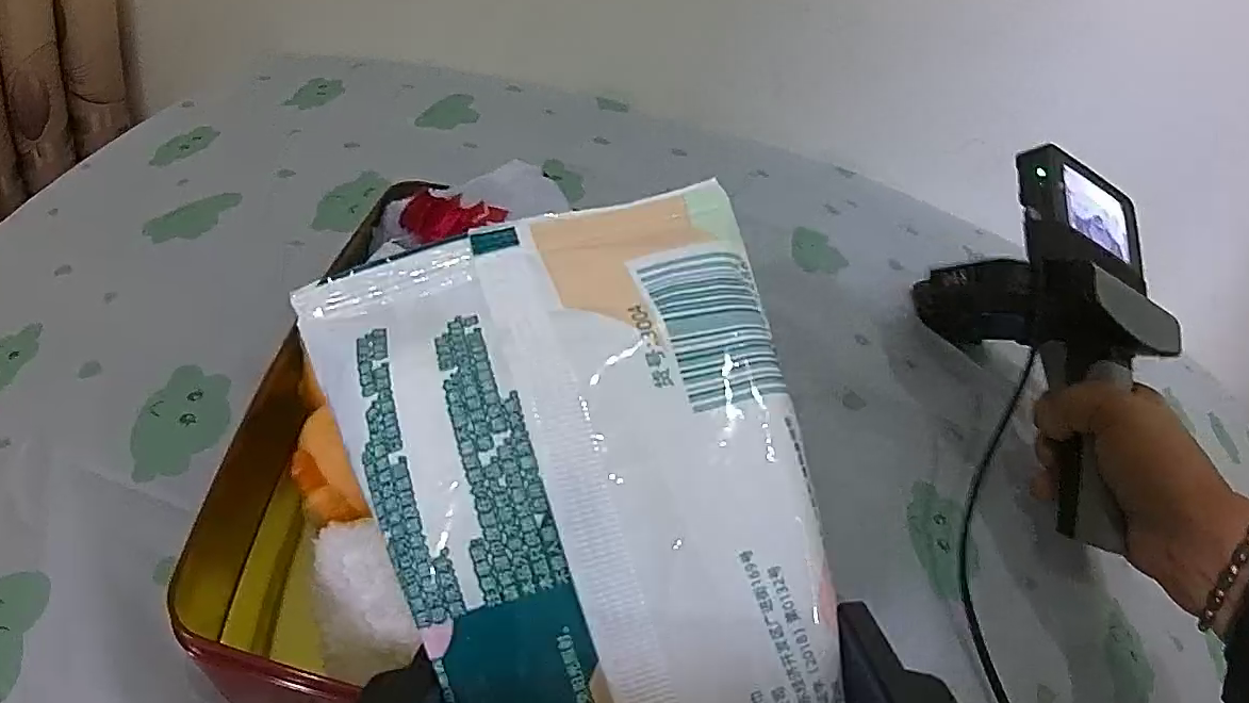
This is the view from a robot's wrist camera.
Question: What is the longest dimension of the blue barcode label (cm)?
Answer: roughly 2.7 cm

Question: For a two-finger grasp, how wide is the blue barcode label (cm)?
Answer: roughly 1.8 cm

